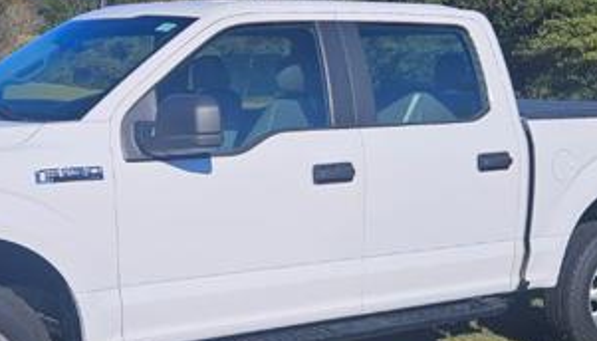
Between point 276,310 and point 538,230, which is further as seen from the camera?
point 538,230

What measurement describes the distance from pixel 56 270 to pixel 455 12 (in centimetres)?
274

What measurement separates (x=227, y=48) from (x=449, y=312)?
175 centimetres

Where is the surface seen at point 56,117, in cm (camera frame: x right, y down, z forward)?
(-102, -22, 454)

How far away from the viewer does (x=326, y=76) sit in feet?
17.1

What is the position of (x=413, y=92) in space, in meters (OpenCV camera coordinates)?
(0.58, -0.40, 5.59)

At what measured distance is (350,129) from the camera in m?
5.15

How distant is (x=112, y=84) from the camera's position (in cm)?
464

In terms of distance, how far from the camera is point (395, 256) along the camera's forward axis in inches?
209

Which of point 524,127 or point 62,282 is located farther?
point 524,127

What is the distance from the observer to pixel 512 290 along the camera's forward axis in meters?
5.85

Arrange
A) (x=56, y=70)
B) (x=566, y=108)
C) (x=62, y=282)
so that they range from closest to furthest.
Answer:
(x=62, y=282) → (x=56, y=70) → (x=566, y=108)

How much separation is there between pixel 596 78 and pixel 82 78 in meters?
28.5

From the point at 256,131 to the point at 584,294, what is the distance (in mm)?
2191

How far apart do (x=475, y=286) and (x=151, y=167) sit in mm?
1992

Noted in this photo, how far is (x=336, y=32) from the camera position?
533 centimetres

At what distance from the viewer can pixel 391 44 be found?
5605 millimetres

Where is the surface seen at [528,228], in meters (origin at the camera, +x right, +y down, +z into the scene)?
(1.20, 0.31, 5.82)

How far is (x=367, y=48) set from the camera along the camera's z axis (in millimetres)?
5456

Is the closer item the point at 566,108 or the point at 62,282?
the point at 62,282

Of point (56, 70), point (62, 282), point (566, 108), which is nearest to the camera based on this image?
point (62, 282)

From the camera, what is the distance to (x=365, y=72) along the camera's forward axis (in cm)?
534

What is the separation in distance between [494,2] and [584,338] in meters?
28.2
